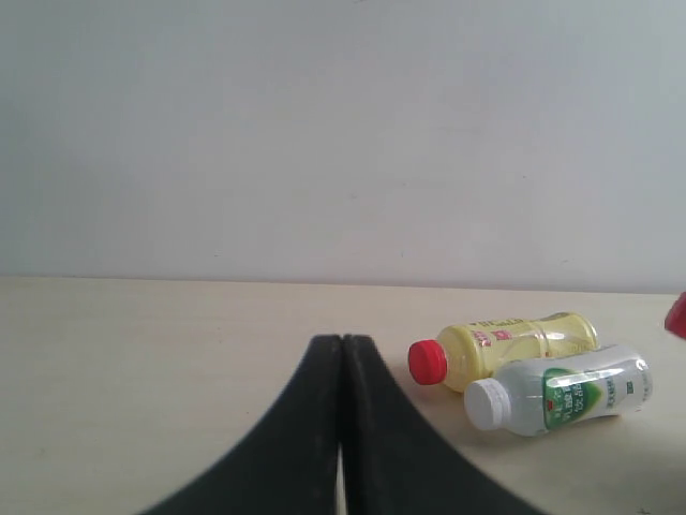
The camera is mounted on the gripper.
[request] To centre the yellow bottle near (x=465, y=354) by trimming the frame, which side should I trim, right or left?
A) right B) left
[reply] B) left
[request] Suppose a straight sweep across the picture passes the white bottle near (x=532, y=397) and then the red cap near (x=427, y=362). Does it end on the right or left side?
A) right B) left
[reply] B) left
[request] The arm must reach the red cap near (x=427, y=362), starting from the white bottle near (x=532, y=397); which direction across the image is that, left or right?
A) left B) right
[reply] A) left
